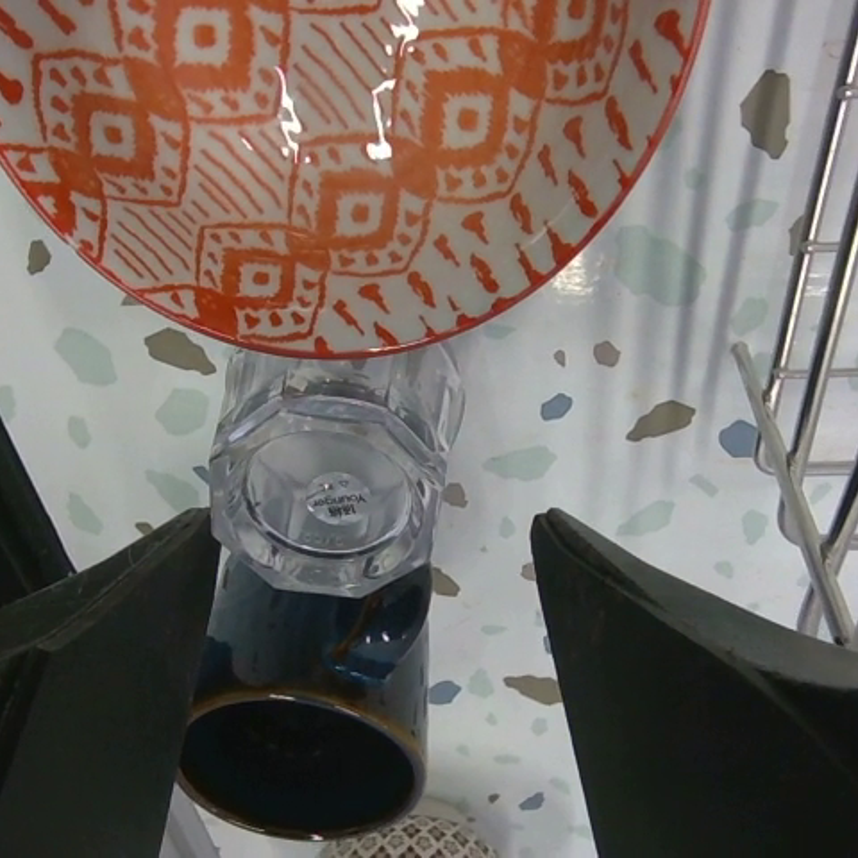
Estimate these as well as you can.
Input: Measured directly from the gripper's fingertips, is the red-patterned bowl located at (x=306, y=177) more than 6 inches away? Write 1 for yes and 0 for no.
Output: 0
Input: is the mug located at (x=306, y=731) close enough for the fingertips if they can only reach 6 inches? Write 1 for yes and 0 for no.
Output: 1
